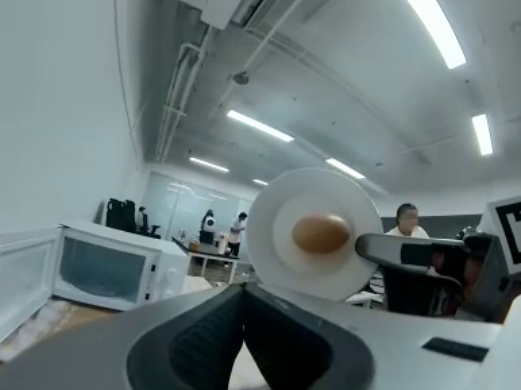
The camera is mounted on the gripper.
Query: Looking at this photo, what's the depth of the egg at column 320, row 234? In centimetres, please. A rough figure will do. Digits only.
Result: 21
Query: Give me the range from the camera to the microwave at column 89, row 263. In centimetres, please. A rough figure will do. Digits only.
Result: 58
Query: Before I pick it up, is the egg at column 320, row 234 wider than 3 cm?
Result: Yep.
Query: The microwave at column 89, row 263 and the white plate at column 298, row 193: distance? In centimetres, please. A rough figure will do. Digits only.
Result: 71
